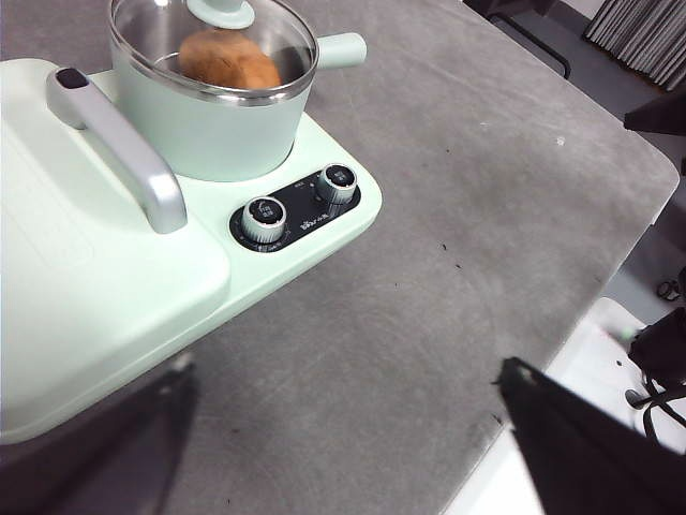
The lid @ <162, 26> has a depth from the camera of 0.385 m.
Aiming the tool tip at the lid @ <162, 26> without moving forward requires 0.149 m to the left and 0.107 m up.
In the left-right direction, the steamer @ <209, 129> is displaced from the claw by 0.105 m to the left.
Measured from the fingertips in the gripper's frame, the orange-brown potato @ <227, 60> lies 0.094 m to the left, 0.081 m up and 0.294 m forward.
